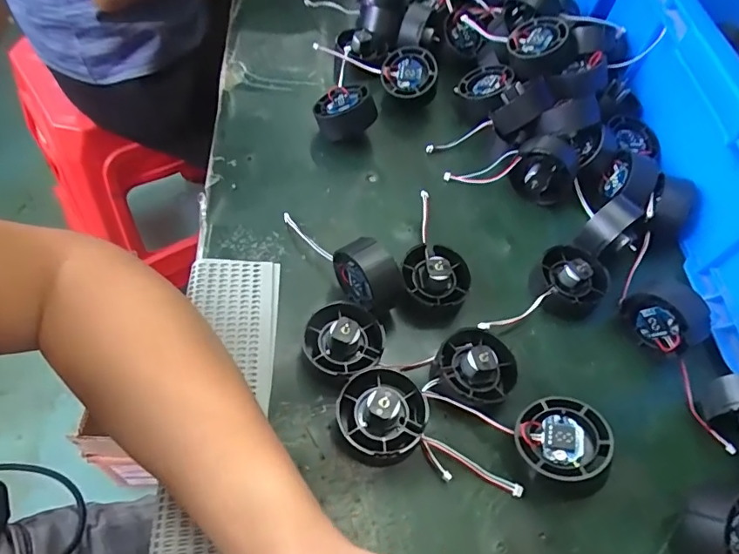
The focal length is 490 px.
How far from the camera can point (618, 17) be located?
52.5 centimetres

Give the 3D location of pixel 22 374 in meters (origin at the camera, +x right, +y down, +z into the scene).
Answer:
(-0.719, 0.201, 1.022)

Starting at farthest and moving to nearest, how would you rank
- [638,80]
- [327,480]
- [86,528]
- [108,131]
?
[108,131] > [638,80] > [86,528] > [327,480]

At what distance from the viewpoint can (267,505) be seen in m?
0.21

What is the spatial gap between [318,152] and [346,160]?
0.03 m

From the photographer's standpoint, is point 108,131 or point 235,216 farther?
point 108,131

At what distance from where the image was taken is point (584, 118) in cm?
41.3

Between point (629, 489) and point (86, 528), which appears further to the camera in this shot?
point (86, 528)

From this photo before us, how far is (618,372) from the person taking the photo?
0.36 meters

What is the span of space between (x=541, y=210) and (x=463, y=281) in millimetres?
129

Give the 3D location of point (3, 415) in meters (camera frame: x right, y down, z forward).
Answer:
(-0.785, 0.296, 1.057)

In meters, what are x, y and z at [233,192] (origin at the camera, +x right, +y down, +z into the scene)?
(-0.111, -0.069, 0.406)

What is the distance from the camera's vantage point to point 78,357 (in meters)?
0.27

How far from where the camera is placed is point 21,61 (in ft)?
2.78

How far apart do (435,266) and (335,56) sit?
28.0cm

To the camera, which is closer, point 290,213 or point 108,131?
point 290,213

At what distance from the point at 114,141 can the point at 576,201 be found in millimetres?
693

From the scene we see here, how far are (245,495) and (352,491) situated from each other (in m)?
0.09

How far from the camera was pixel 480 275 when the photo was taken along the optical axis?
1.218 ft

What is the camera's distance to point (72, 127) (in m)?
0.77

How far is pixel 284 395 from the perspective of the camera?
317mm

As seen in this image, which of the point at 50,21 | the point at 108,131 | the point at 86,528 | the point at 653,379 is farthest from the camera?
the point at 108,131

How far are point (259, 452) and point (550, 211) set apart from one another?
1.076 feet
